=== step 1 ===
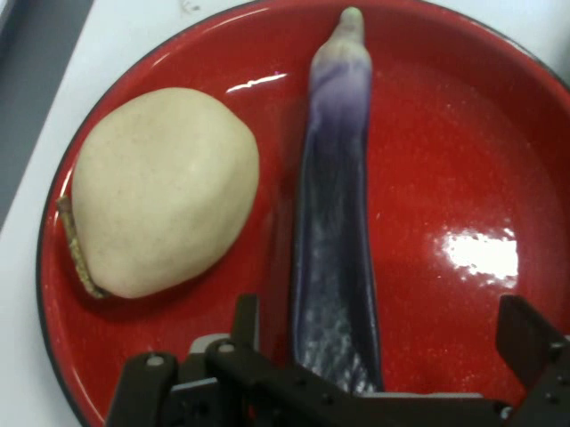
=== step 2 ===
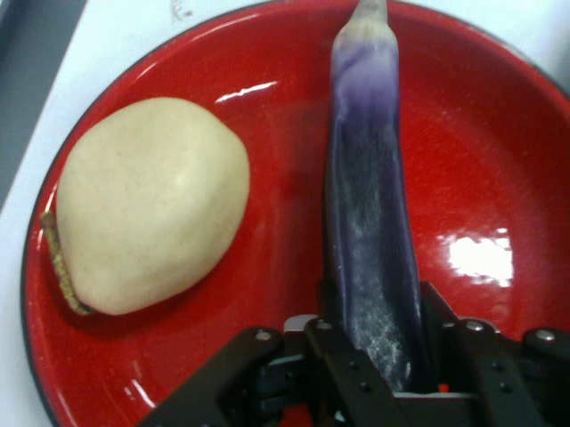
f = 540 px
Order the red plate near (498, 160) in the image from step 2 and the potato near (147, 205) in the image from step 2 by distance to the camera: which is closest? Measured from the camera, the closer of the red plate near (498, 160) in the image from step 2 and the potato near (147, 205) in the image from step 2 is the potato.
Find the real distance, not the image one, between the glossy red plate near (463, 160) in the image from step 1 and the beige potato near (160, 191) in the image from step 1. Measured in 3D, the distance from the glossy red plate near (463, 160) in the image from step 1 to the beige potato near (160, 191) in the image from step 1 is 5.8 inches.
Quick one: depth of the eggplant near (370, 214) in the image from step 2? In camera coordinates, the eggplant near (370, 214) in the image from step 2 has a depth of 7.1 inches.
